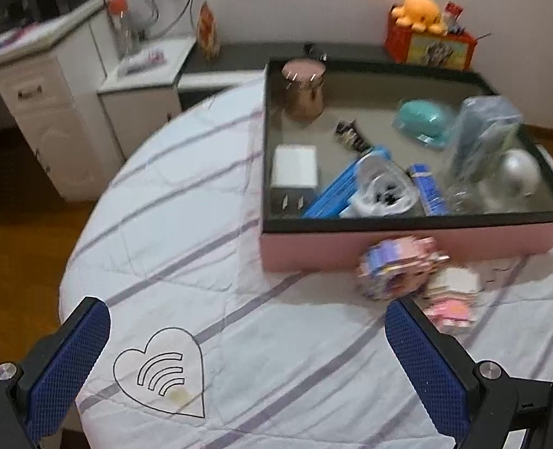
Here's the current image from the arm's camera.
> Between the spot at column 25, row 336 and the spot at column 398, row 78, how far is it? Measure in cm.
126.1 cm
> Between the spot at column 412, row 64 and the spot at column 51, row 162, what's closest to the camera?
The spot at column 412, row 64
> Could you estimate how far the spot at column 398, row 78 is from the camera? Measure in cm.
35.8 cm
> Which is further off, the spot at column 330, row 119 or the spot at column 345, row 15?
The spot at column 345, row 15
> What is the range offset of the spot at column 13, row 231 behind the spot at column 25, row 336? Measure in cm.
27.5 cm
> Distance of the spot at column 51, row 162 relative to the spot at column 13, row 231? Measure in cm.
41.6 cm
